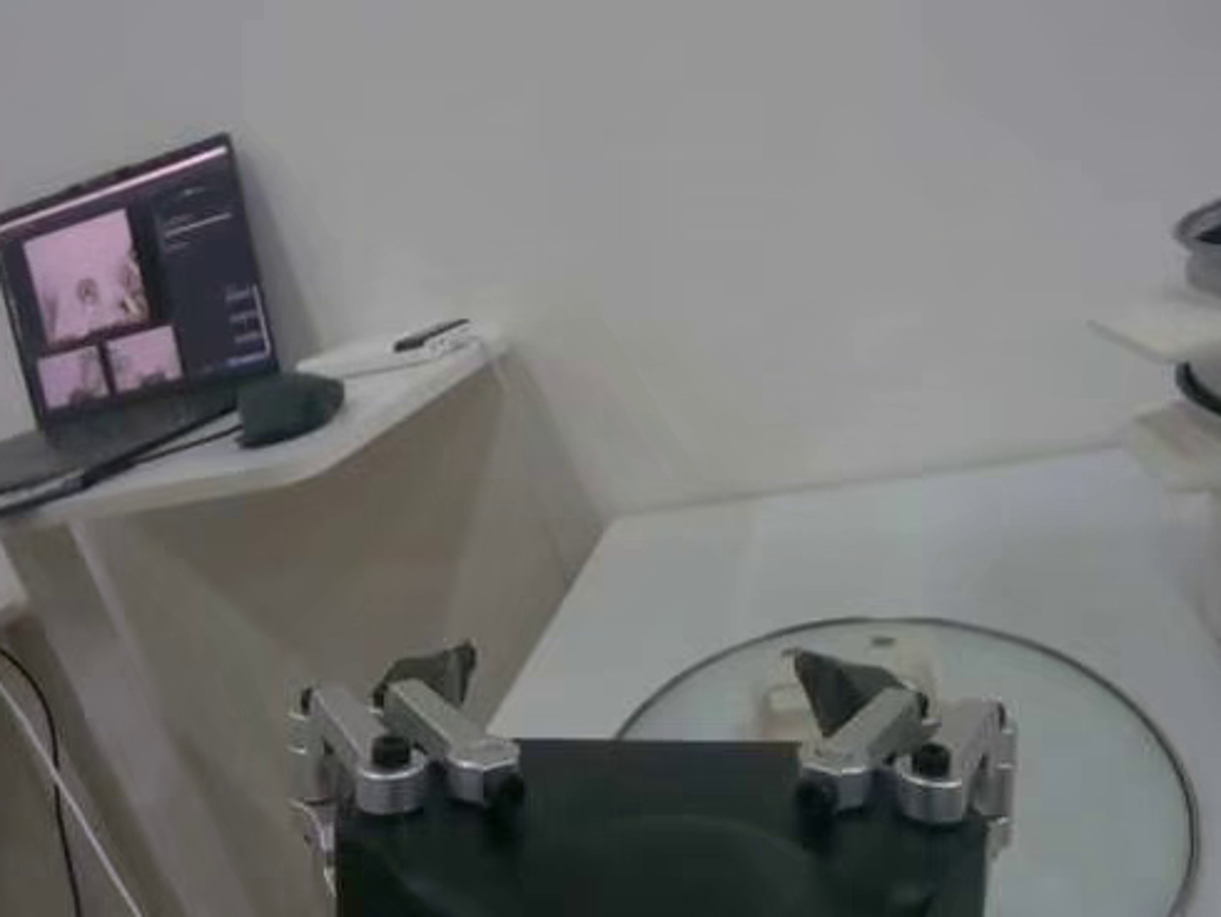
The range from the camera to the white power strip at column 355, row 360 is 0.747 metres.
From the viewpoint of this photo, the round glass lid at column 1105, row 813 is 0.360 metres away.
